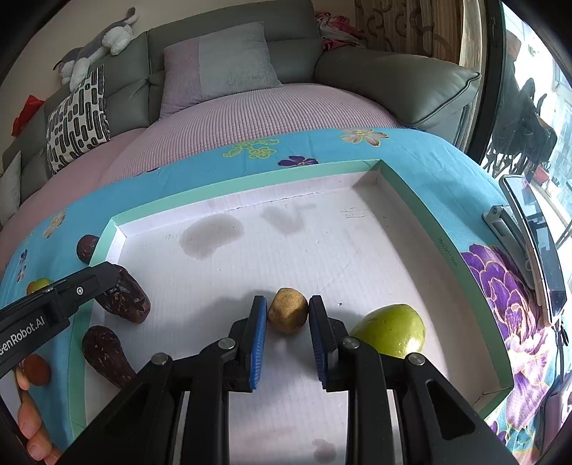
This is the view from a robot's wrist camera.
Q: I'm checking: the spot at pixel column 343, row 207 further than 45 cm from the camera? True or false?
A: false
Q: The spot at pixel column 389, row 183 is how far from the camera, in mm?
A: The depth is 189 mm.
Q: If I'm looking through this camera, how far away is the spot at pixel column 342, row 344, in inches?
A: Estimated at 3 in.
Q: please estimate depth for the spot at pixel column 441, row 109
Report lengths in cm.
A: Roughly 32 cm.
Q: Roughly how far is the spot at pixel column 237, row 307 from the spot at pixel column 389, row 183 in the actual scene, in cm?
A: Estimated: 17 cm.
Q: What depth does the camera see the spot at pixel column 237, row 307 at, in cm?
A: Close to 14 cm.
